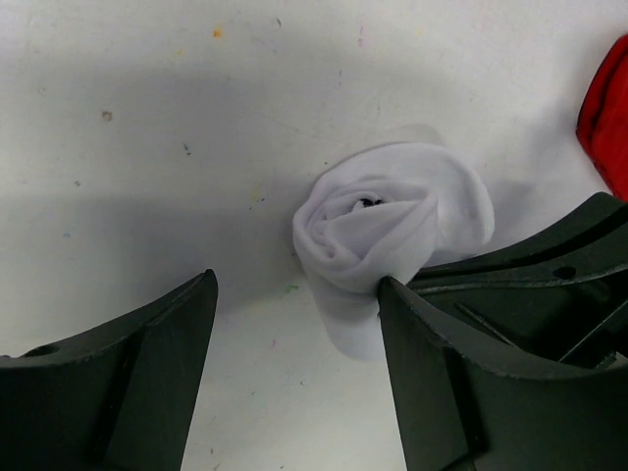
**Question:** Checking: how far is the point at 168,443 from my camera right now? (in centimeters) A rough figure will do.
**Answer:** Roughly 10 centimeters.

**Question:** Is the point at 448,217 in front of the point at 400,412, as seen from the camera? (Y/N)
**Answer:** N.

**Question:** Could you estimate how much farther the point at 284,401 is from the camera than the point at 367,258? (in centimeters) A rough figure will do.
**Answer:** Roughly 6 centimeters.

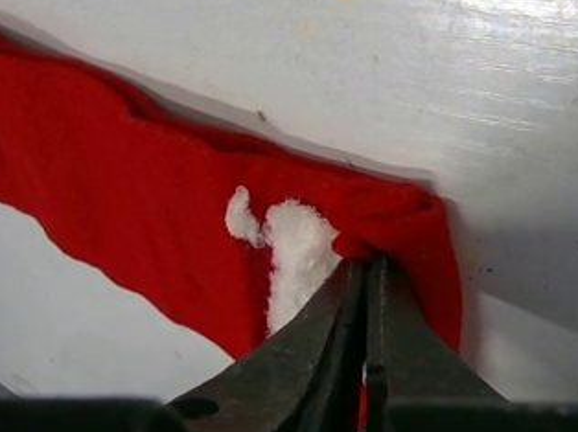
**Question:** Checking: how far is the point at 207,32 from my camera right now? (in centimeters) A rough figure will do.
**Answer:** Roughly 16 centimeters.

**Question:** Is the point at 0,263 in front of the point at 17,19, as seen from the camera? (Y/N)
**Answer:** N.

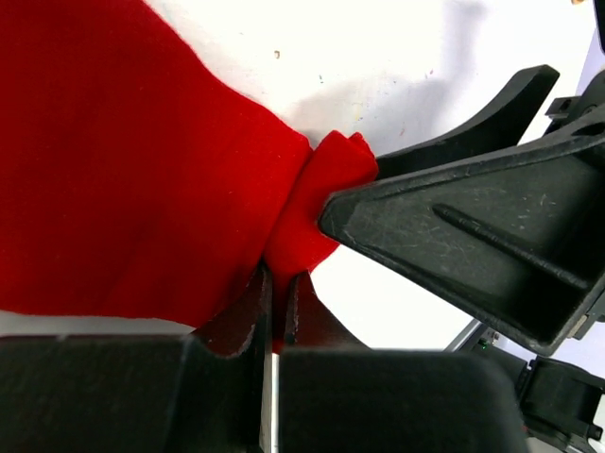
**Question:** Checking: how far is the point at 198,44 from my camera right now? (in centimeters) A rough figure will do.
**Answer:** Roughly 11 centimeters.

**Question:** Is the point at 118,174 in front of the point at 472,148, as seen from the camera? (Y/N)
**Answer:** Y.

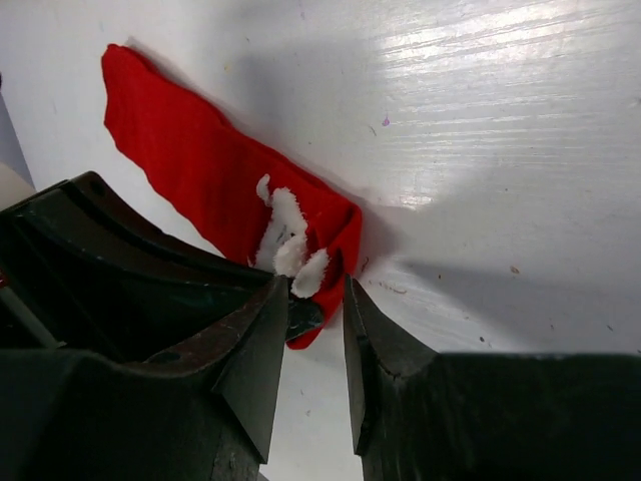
**Question:** Checking: how far is the point at 181,284 from my camera right now? (in centimeters) A rough figure will do.
**Answer:** Roughly 16 centimeters.

**Question:** Is the point at 223,211 in front of the point at 203,288, as seen from the camera? (Y/N)
**Answer:** N.

